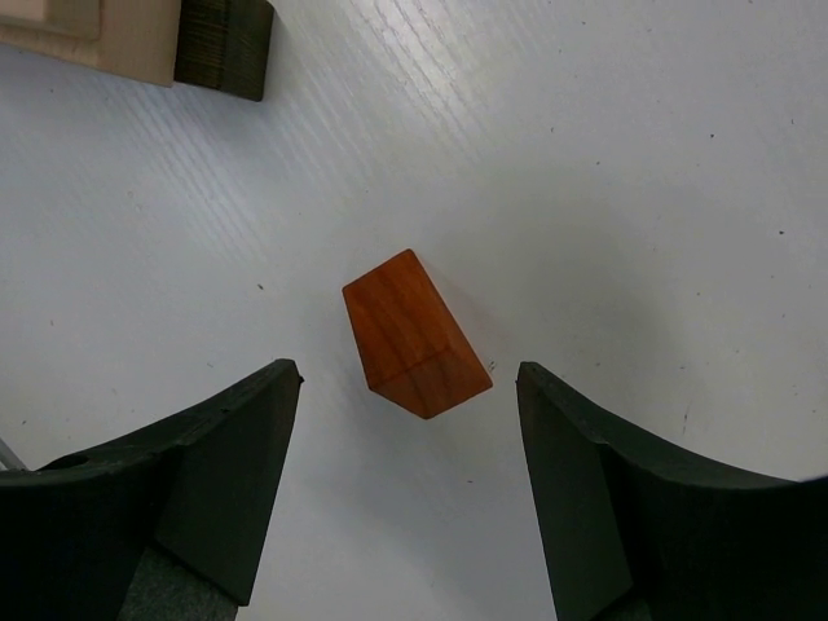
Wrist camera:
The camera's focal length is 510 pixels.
<question>If the picture were mirrored horizontally, on which side of the separate small orange-red block at 421,362 would the long pale tan block at 136,44 show up, right or left?</question>
<answer>right</answer>
<question>If a scanner bar swept this photo starting at its right side, which would it pass over later, the long pale tan block at 136,44 or the separate small orange-red block at 421,362?</question>
<answer>the long pale tan block</answer>
